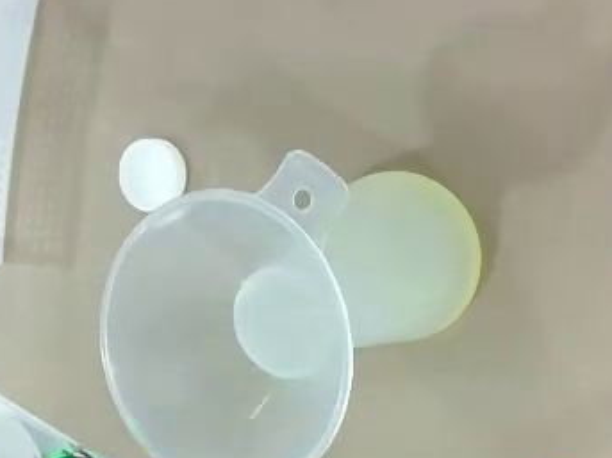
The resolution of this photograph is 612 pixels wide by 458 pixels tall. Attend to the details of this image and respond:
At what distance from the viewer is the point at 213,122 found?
1.455 feet

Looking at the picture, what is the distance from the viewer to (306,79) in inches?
16.19

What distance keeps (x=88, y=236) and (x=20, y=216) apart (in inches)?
3.35

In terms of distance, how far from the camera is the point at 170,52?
0.451 metres

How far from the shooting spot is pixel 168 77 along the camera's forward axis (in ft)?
1.487

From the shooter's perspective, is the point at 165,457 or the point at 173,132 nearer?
the point at 165,457

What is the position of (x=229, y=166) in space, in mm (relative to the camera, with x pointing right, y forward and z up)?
(-53, 442, 44)

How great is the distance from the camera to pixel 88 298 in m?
0.516

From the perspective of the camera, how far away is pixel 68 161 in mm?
504

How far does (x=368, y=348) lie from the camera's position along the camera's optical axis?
16.46 inches

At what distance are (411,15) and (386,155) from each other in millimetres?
89

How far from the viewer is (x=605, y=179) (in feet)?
1.125

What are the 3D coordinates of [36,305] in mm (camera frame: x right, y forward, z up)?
(-243, 544, -64)

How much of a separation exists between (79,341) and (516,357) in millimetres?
359

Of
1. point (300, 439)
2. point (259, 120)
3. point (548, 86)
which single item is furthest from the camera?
point (259, 120)

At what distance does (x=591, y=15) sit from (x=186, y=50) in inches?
10.62

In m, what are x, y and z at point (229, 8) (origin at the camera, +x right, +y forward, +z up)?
(-0.053, 0.427, 0.153)

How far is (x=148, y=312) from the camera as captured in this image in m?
0.234

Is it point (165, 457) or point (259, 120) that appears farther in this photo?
point (259, 120)

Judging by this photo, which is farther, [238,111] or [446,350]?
[238,111]

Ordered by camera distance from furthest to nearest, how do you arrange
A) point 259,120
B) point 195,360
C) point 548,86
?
1. point 259,120
2. point 548,86
3. point 195,360

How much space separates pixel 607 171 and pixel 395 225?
131mm

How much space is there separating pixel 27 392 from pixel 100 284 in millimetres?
164
